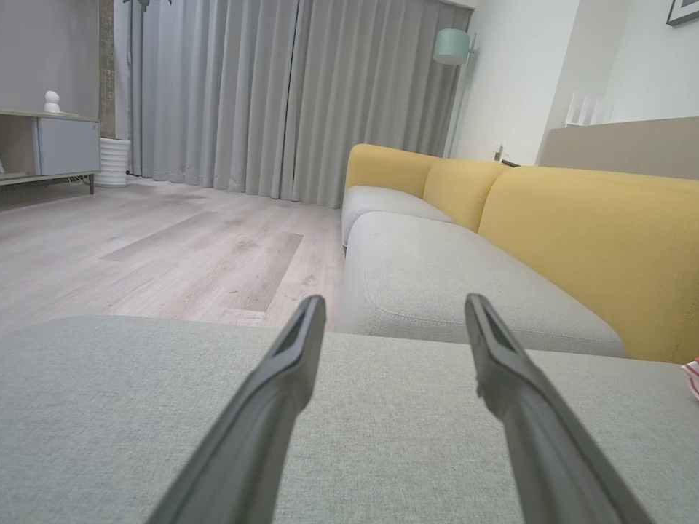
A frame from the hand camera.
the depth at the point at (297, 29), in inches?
128.9 in
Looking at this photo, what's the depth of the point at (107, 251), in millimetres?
1619 mm
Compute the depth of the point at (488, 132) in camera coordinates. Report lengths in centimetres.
245.5 cm
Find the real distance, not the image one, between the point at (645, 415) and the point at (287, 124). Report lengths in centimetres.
359.7 cm
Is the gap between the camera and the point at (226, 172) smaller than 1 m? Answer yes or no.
No
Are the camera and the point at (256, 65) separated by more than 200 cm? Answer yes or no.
Yes
